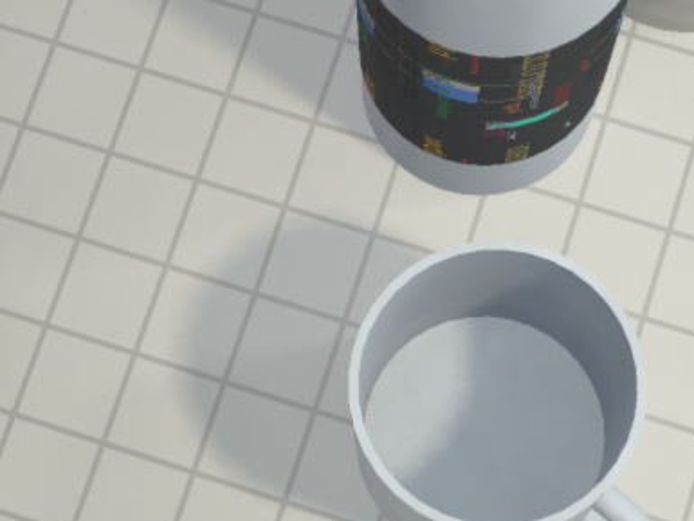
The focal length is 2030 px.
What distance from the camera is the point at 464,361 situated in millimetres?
725

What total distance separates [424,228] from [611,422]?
0.10 m

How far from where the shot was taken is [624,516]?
0.62 metres

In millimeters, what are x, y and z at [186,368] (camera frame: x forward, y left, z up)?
(731, 58, -39)

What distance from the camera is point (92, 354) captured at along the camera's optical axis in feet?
2.40

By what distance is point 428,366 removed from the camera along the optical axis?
2.378 ft

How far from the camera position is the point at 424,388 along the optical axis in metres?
0.72

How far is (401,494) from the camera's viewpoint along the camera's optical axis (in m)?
0.61

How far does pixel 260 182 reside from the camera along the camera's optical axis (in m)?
0.75

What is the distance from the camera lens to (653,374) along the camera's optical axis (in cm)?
72.6

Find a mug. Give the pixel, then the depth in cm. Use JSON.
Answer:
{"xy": [503, 410], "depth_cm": 72.1}

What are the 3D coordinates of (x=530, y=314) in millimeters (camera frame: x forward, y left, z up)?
(709, -64, -19)
